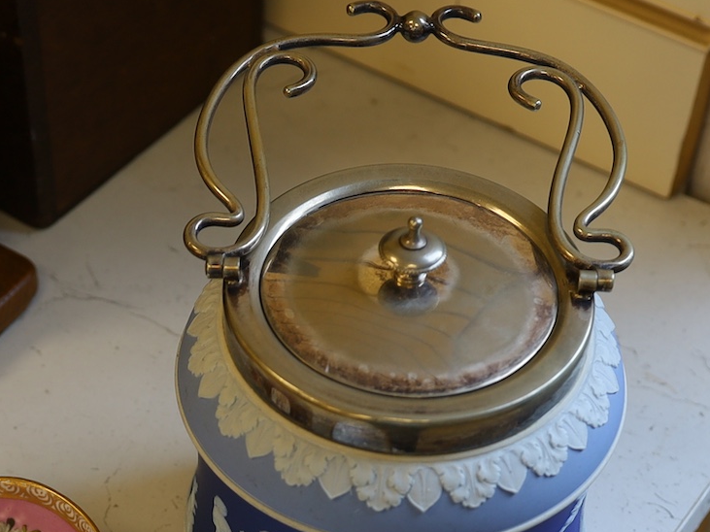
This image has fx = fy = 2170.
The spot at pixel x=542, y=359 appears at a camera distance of 60.4 cm.
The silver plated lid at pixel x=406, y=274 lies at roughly 61.0 cm from the camera.
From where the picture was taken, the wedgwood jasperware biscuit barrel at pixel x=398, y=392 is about 59.7 cm away.
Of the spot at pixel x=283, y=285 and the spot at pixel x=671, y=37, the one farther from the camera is the spot at pixel x=671, y=37.
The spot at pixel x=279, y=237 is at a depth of 63.2 cm.
